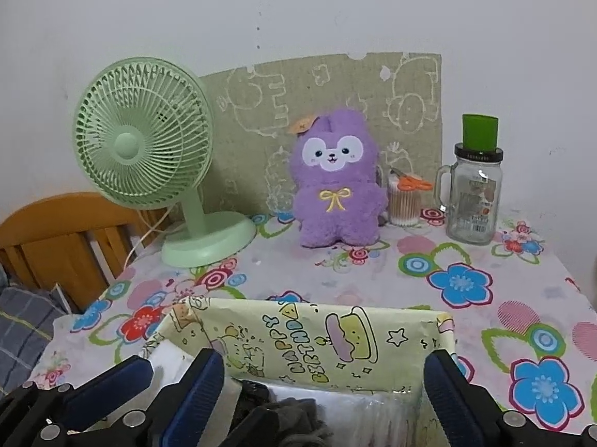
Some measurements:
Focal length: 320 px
1. What depth would a depth sensor at the camera report for the purple plush toy at (332, 164)? (in cm)
43.7
2. Is the breadth of the purple plush toy at (332, 164) smaller than 7 cm? Answer yes or no.
no
3. Say the depth of the green desk fan at (143, 132). (in cm)
31.2
